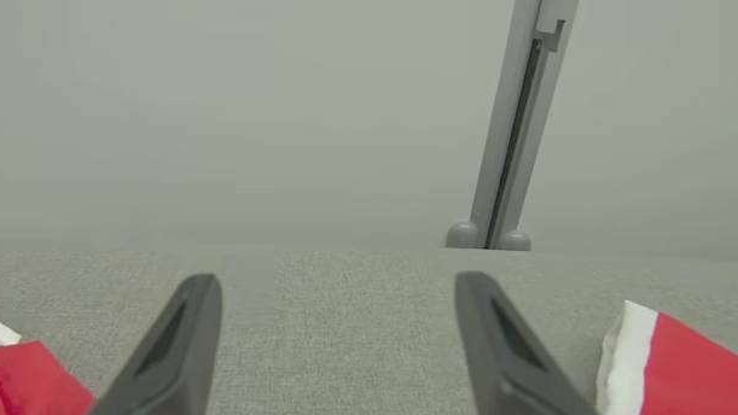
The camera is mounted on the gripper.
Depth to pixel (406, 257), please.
438 mm
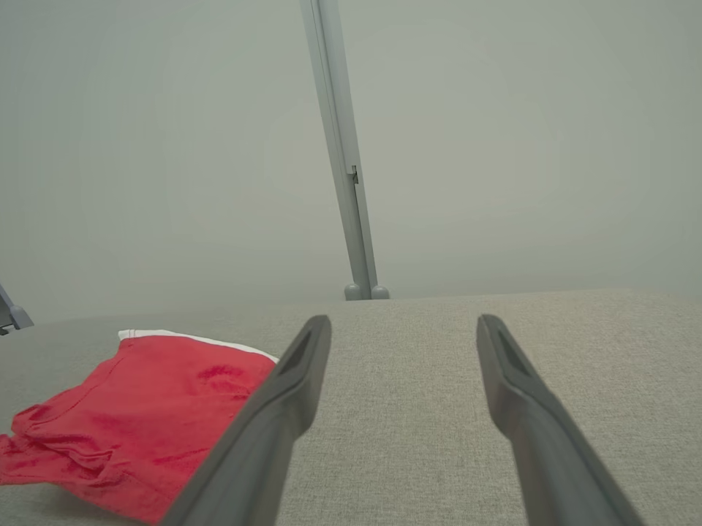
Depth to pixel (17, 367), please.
492 mm
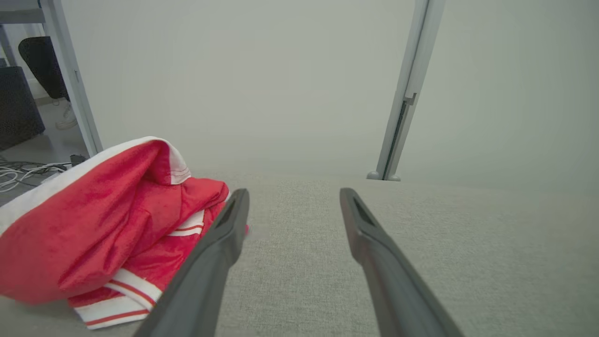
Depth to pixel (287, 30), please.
608 mm
